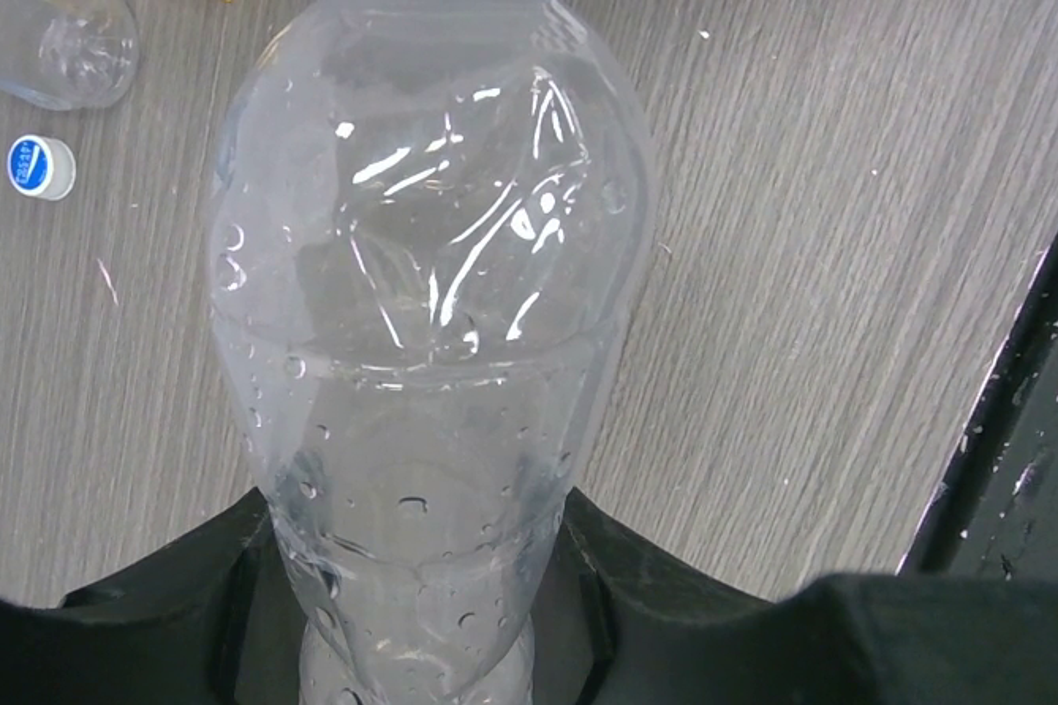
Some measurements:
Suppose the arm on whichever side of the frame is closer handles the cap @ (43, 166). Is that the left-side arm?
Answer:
yes
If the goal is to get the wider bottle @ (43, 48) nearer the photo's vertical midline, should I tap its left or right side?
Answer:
left
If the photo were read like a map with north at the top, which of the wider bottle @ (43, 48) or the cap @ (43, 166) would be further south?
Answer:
the cap
